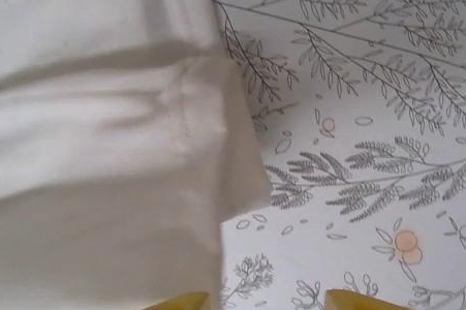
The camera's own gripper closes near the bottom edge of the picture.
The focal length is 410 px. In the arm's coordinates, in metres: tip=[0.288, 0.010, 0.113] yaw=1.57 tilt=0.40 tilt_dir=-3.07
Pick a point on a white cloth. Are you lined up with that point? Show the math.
White cloth: pixel (93, 150)
Going straight down, the gripper lands at: (271, 223)
Offset right in the picture ≈ -0.081 m
Offset up in the picture ≈ 0.037 m
Picture right, in the arm's axes = (cos(yaw), sin(yaw)) = (cos(1.57), sin(1.57)) = (0.001, 1.000)
Picture up, in the arm's axes = (-sin(yaw), cos(yaw)) = (-1.000, 0.001)
Move = offset right × picture right + offset up × picture up = -0.081 × (0.001, 1.000) + 0.037 × (-1.000, 0.001) = (-0.037, -0.081) m
Target = tip + move = (0.288, 0.010) + (-0.037, -0.081) = (0.251, -0.071) m
Distance to move = √((-0.037)² + (-0.081)²) = 0.089 m
Lined up (within 0.02 m)? 0.089 ≥ 0.02, so no
